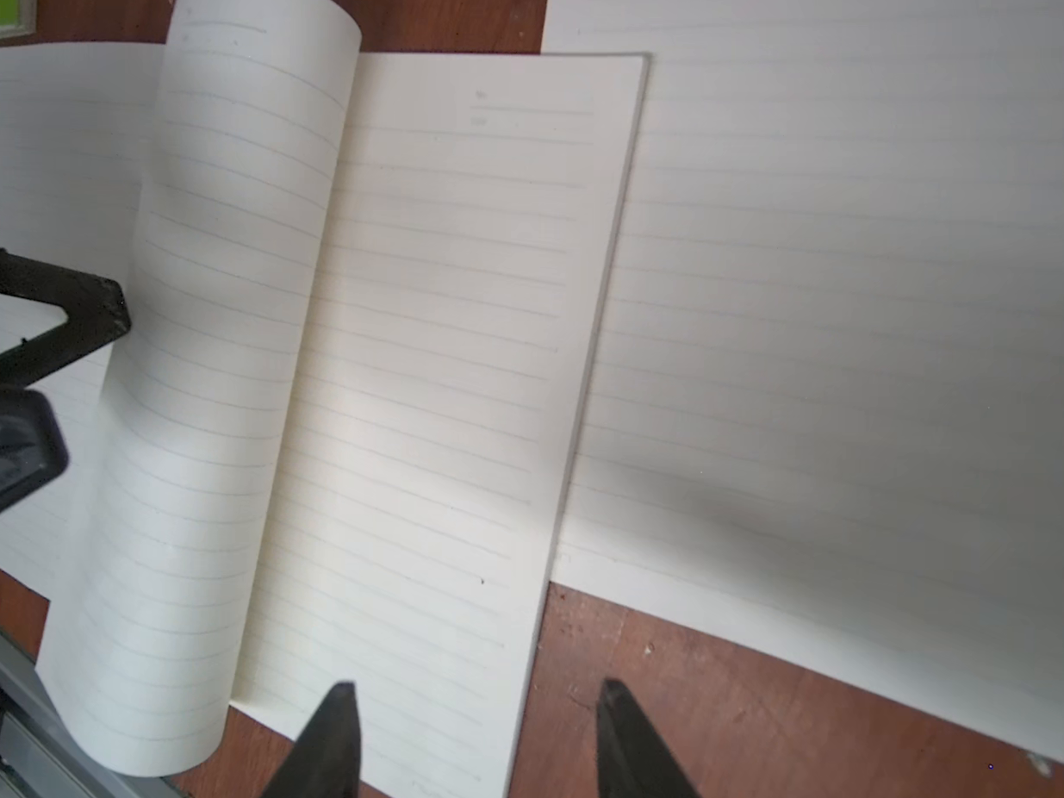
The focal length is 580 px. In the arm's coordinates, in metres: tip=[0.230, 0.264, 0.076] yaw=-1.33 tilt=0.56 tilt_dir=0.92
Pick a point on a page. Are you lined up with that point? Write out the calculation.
Page: pixel (140, 643)
Spot straight below the gripper: (587, 588)
Error right in the image ~ -0.119 m
Error up in the image ~ -0.019 m
Image right, in the arm's axes = (cos(yaw), sin(yaw)) = (cos(-1.33), sin(-1.33)) = (0.238, -0.971)
Image up, in the arm's axes = (-sin(yaw), cos(yaw)) = (0.971, 0.238)
Move = error right * image right + error up * image up = -0.119 * (0.238, -0.971) + (-0.019) * (0.971, 0.238) = (-0.047, 0.111) m
Target = tip + move = (0.230, 0.264) + (-0.047, 0.111) = (0.183, 0.375) m
Length of the move = sqrt((-0.047)**2 + 0.111**2) = 0.121 m
Lined up (within 0.02 m)? 0.121 >= 0.02, so no
